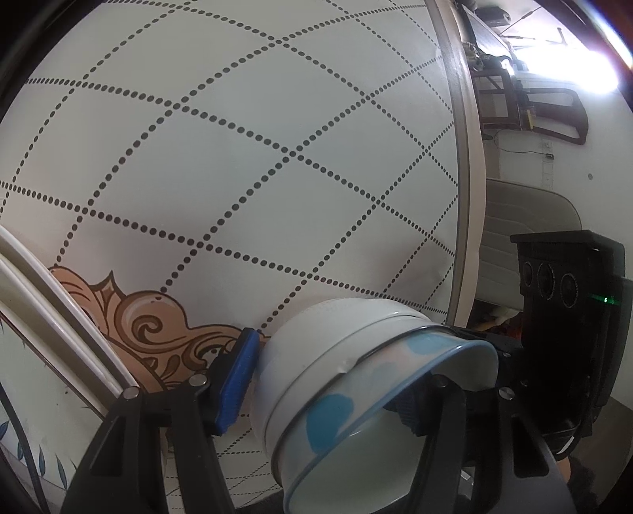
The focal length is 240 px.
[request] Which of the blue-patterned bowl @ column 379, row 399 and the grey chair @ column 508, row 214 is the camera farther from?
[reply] The grey chair
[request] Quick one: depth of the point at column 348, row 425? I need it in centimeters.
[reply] 6.3 centimeters
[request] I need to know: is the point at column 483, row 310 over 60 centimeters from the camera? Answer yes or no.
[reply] Yes
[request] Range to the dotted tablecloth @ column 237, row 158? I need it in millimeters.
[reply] 99 millimeters
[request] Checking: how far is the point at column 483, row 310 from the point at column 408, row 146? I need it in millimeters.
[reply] 1641 millimeters
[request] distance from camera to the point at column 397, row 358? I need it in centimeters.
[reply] 7.6 centimeters
